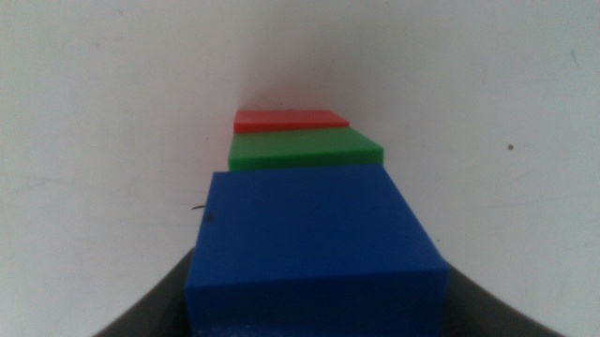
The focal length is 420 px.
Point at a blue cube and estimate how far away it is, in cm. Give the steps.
Position in the image: (320, 265)
Edges: (195, 250), (436, 250)
Size in the image = 436 - 195 = 241 px
Real size ≈ 5.9 cm
Depth = focal length × real size / size in the image = 420 × 5.9 / 241 = 10.3 cm
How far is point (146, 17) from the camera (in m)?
0.204
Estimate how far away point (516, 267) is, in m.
0.260
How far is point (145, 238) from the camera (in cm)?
22.7
